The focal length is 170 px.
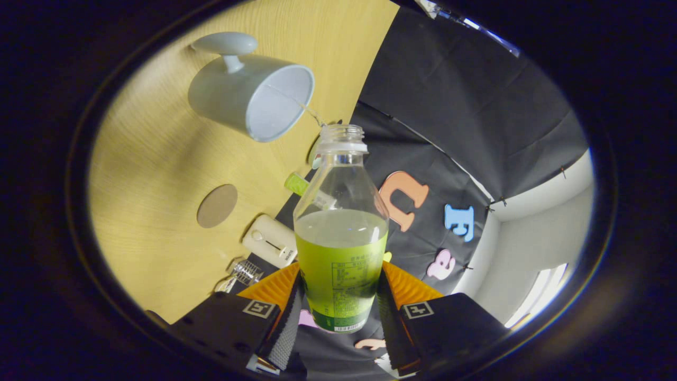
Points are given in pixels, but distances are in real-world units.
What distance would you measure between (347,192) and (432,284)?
4.051 feet

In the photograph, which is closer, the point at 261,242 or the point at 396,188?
the point at 261,242

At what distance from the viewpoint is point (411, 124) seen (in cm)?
93.4

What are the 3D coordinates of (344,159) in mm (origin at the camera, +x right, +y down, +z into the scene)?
(0, -24, 98)

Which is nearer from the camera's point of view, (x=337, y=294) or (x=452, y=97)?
(x=337, y=294)

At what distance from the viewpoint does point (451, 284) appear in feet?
3.07

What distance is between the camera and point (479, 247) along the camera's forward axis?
104.1 centimetres

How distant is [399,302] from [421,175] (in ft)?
3.24

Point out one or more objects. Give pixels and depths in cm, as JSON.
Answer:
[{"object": "bottle", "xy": [340, 233], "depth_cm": 8.8}]

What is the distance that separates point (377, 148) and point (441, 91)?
561 mm

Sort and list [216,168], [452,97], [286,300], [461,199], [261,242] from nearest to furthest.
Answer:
[286,300] < [216,168] < [261,242] < [452,97] < [461,199]

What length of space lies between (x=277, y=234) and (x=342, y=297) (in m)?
0.40

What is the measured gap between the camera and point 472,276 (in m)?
1.01

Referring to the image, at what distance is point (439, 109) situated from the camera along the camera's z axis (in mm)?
751

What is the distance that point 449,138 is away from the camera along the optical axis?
882 mm

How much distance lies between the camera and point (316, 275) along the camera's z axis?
94 millimetres

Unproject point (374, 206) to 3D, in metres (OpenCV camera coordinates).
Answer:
(0.018, 0.008, 0.096)

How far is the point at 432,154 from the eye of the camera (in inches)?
38.31
